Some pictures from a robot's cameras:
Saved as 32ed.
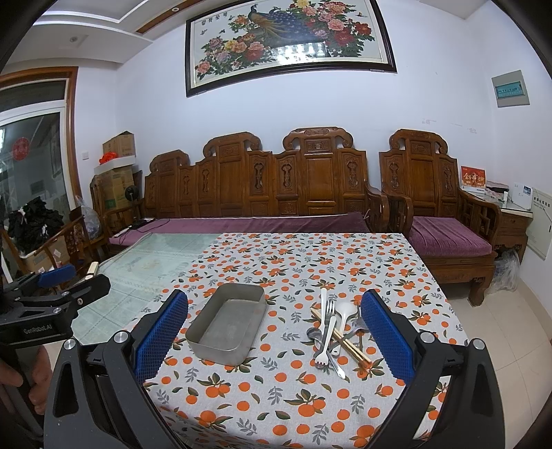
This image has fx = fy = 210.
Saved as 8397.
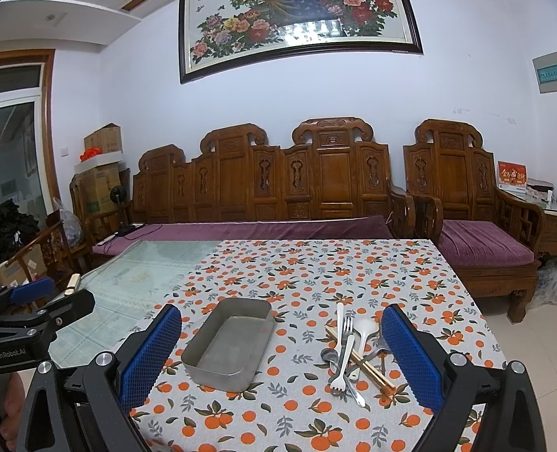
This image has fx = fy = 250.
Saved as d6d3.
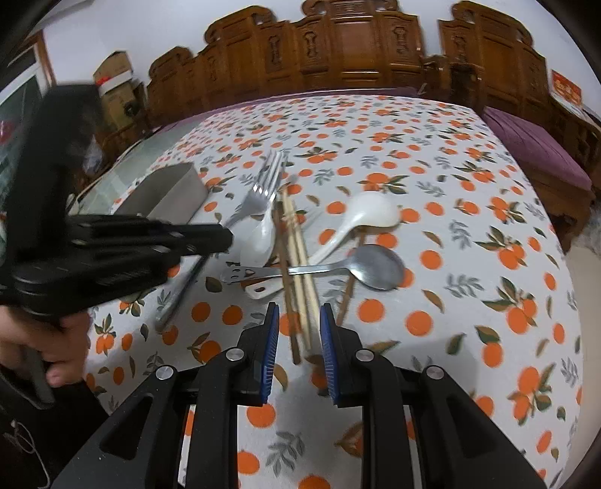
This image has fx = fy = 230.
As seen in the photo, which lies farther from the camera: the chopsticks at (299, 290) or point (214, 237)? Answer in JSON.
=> {"value": "chopsticks at (299, 290)"}
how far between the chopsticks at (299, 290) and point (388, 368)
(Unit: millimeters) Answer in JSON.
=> {"value_mm": 124}
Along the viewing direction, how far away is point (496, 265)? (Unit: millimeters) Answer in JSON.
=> {"value_mm": 159}
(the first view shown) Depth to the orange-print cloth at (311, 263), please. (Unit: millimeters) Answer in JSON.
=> {"value_mm": 694}
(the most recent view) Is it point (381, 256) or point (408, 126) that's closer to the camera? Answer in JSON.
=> {"value": "point (381, 256)"}
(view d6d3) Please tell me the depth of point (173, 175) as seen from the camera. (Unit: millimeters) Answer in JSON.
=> {"value_mm": 330}
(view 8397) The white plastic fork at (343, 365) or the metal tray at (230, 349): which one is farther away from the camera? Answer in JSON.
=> {"value": "metal tray"}
